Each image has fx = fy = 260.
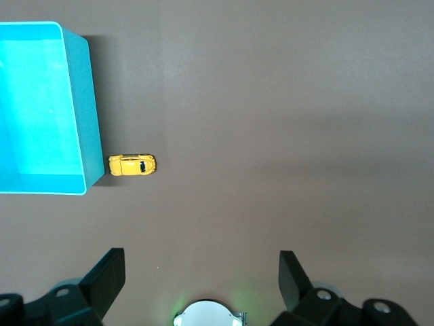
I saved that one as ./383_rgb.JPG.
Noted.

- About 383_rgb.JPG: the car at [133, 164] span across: 0.05m
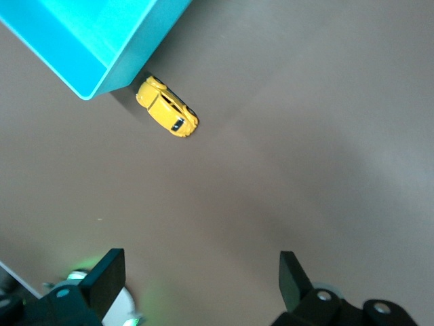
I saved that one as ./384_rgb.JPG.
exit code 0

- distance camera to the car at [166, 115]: 0.39m
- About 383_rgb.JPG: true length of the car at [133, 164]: 0.11m
